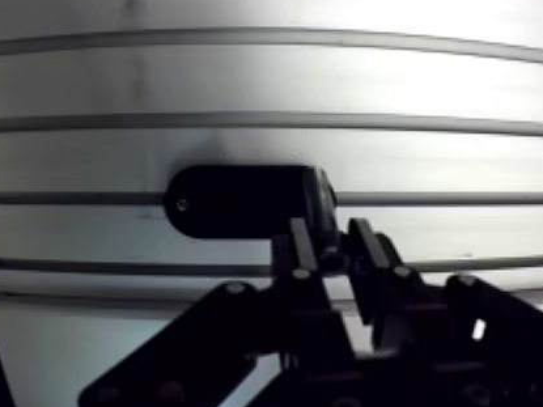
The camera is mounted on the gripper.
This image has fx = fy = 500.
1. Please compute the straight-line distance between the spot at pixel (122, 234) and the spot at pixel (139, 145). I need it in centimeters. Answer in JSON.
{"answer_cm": 6.1}
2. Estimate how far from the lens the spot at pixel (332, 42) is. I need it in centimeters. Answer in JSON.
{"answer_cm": 28.7}
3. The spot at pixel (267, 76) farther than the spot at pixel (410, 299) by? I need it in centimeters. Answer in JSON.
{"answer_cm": 16.1}
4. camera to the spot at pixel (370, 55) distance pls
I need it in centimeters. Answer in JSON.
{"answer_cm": 28.5}
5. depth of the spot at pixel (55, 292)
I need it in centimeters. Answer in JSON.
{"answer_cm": 33.0}
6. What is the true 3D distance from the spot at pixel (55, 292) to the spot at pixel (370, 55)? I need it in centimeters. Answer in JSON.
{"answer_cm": 26.4}
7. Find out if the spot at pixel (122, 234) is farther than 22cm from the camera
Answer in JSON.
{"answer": true}
